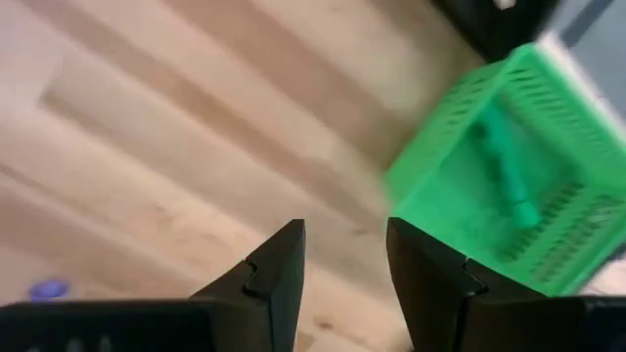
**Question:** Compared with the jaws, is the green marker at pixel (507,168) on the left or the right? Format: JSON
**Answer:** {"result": "right"}

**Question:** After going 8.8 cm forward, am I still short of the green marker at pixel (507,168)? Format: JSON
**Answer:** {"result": true}

